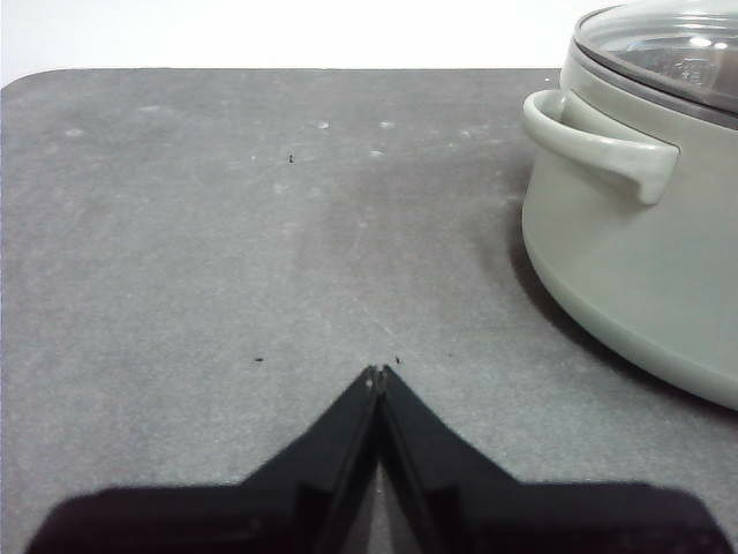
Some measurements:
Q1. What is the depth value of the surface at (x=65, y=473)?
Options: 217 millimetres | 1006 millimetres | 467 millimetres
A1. 217 millimetres

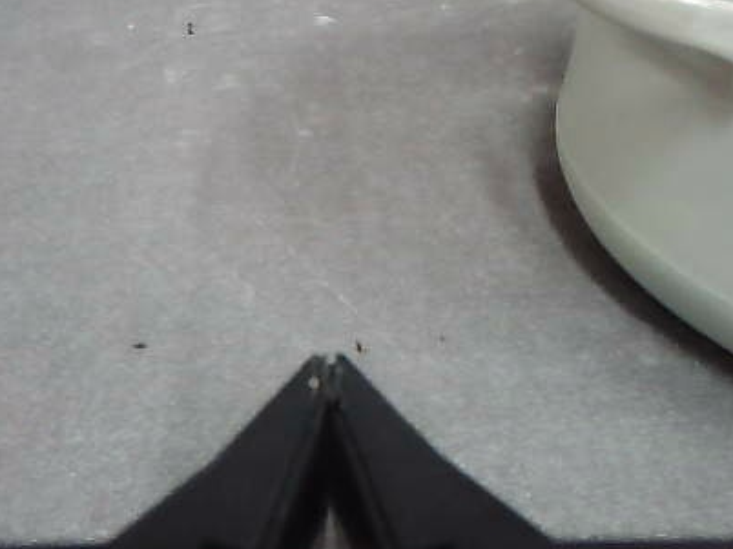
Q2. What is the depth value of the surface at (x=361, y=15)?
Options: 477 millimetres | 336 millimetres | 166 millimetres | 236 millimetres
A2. 477 millimetres

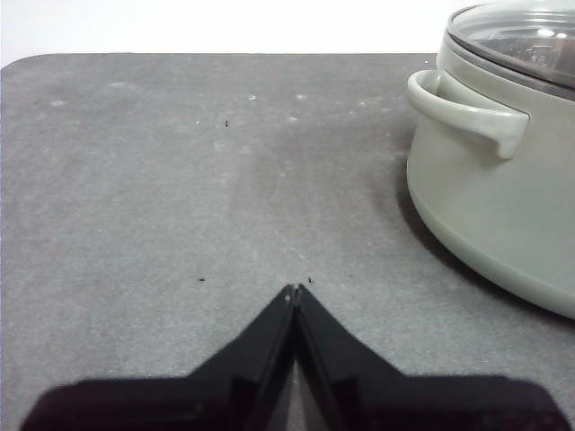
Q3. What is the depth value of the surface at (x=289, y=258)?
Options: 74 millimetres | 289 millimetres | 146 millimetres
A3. 289 millimetres

